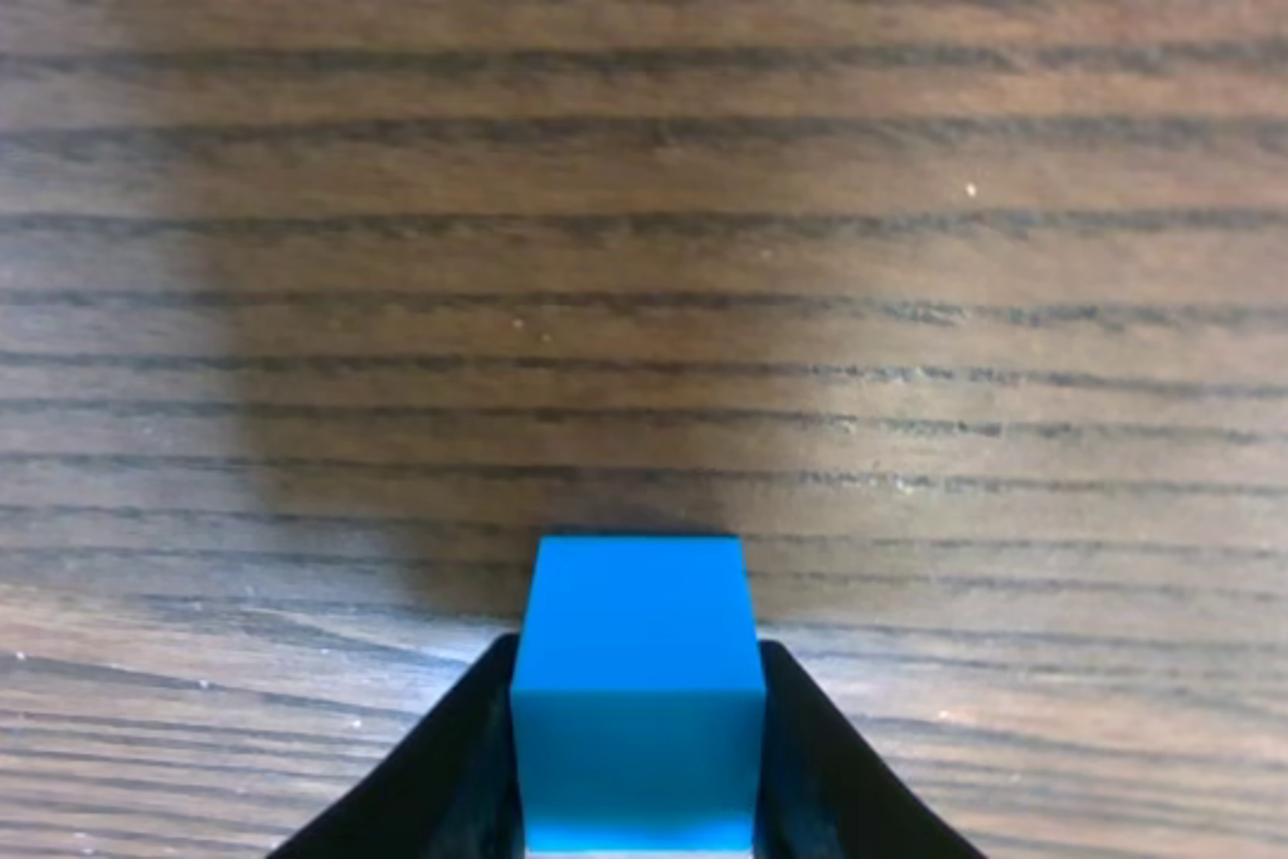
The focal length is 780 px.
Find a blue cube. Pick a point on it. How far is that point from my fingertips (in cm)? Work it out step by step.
Where the fingertips would meet: pixel (645, 678), depth ≈ 9.9 cm
Blue cube: pixel (638, 671), depth ≈ 7.8 cm
Ahead = object depth - fingertip depth = 7.8 - 9.9 = -2.1 cm
Right of the fingertips ≈ -0.1 cm
Down from the fingertips ≈ -0.7 cm
Straight-line distance = √(ahead² + right² + down²) = √((-2.1)² + (-0.1)² + (-0.7)²) = 2.2 cm
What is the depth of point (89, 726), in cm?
11.4
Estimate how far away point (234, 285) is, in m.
0.084
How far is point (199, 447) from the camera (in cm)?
9.4
